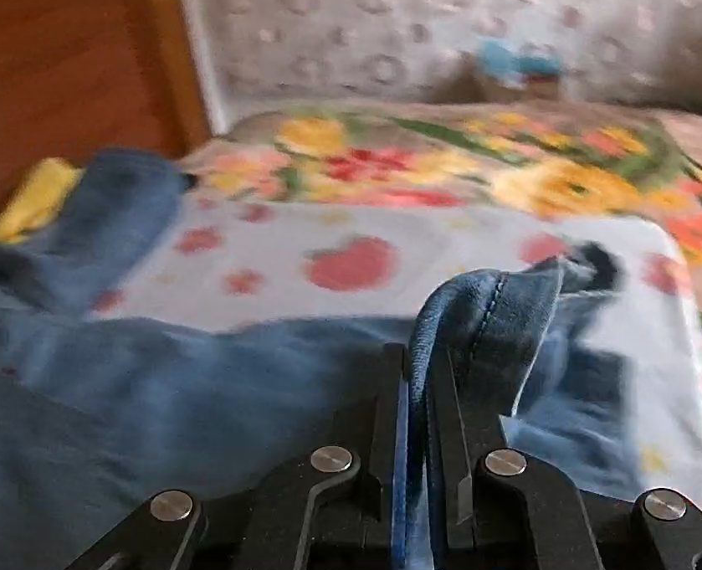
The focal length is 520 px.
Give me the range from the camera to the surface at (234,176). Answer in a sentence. I'd estimate 118.2 centimetres.
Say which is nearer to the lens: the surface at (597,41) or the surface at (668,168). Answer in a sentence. The surface at (668,168) is nearer the lens.
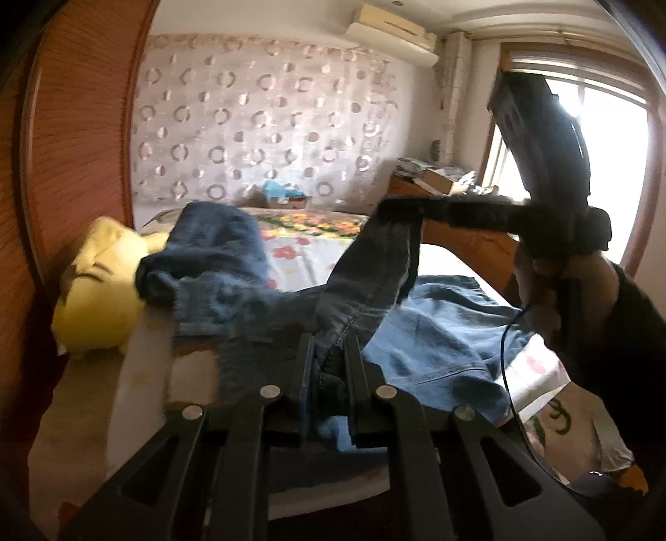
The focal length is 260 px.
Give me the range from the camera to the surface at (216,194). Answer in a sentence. I'd estimate 184.4 centimetres.
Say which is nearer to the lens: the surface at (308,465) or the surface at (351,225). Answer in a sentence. The surface at (308,465) is nearer the lens.
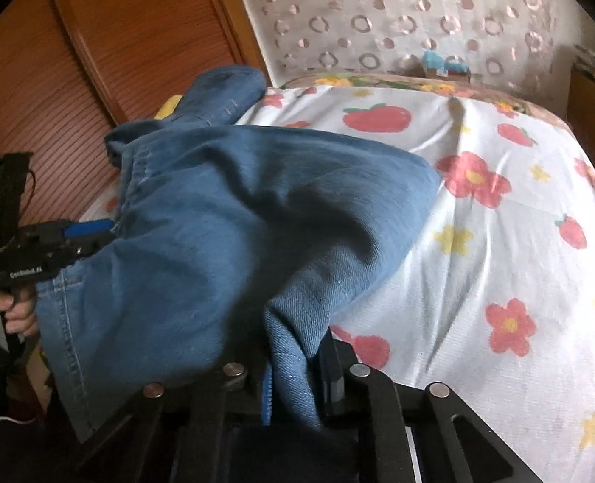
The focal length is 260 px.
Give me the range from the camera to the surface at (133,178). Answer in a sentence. I'd estimate 19.4 centimetres.
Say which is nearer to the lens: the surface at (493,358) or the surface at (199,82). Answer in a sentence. The surface at (493,358) is nearer the lens.
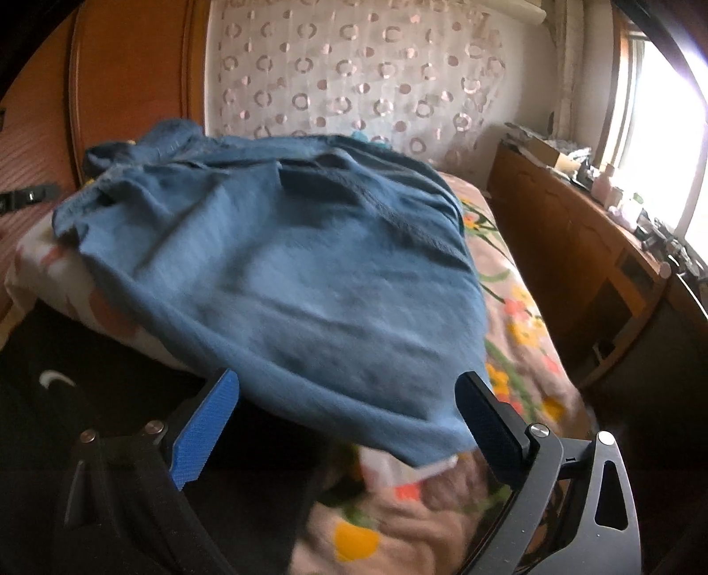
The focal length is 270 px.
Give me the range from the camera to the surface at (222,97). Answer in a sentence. I'd estimate 162.6 centimetres.
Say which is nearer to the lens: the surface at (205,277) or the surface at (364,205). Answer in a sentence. The surface at (205,277) is nearer the lens.
